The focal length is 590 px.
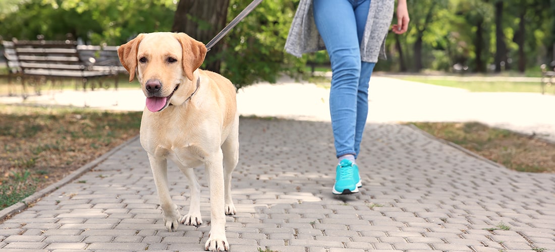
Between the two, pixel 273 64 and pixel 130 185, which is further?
pixel 273 64

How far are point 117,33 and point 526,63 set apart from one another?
60.5 m

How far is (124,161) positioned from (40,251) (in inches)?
133

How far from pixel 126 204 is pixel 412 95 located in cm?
1628

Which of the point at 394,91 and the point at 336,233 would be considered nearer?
the point at 336,233

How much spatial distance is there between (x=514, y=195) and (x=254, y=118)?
272 inches

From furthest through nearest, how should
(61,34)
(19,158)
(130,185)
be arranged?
(61,34) > (19,158) > (130,185)

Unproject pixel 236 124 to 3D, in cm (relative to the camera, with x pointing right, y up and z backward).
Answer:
(-29, 1, -420)

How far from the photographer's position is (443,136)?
9938 millimetres

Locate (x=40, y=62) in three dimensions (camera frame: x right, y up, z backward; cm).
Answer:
(-564, 152, -1412)

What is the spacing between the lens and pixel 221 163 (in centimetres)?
363

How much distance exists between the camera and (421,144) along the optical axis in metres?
8.77

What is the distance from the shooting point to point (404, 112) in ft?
46.0

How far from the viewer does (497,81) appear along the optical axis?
3103 cm

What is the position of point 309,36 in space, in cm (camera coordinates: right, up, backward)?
(29, 83, -552)

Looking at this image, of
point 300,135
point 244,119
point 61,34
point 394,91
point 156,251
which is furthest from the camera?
point 61,34

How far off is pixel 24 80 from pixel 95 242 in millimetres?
14838

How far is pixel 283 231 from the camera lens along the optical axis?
404cm

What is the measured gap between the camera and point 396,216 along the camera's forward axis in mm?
4496

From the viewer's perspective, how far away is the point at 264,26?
10.8 metres

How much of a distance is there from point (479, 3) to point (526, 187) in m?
40.7

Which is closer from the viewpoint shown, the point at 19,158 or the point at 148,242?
the point at 148,242

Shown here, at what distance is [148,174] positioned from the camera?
6.10 metres
